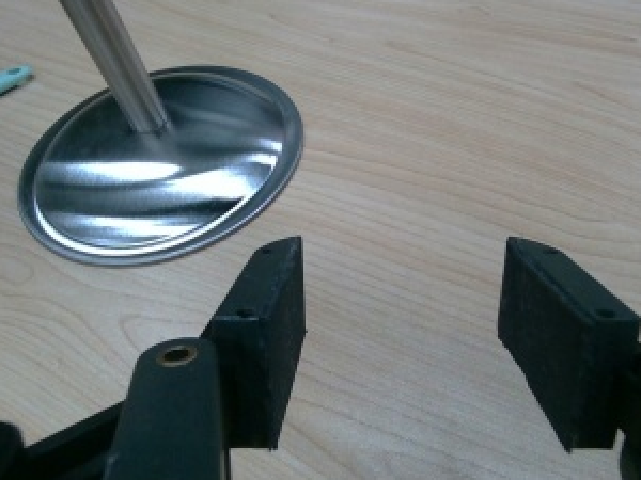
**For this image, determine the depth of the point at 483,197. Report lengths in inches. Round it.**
8 in

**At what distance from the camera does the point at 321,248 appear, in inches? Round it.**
8 in

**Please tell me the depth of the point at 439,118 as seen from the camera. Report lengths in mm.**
244 mm

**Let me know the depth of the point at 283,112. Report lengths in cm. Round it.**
26 cm

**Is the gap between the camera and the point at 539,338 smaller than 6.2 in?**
yep

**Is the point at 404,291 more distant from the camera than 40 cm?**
nope

